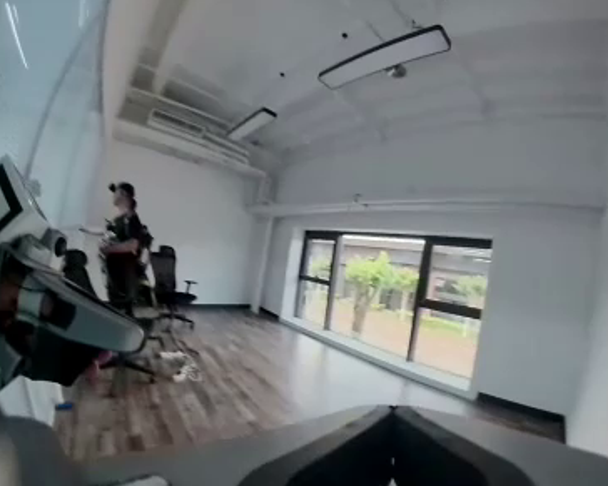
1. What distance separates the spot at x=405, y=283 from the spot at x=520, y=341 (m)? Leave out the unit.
1.62
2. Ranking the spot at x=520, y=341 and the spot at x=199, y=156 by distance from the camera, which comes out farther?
spot at x=199, y=156
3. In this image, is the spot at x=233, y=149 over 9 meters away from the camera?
no
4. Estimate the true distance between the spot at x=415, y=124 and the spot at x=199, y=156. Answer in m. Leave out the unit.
3.47
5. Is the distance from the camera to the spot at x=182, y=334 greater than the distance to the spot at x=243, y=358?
yes
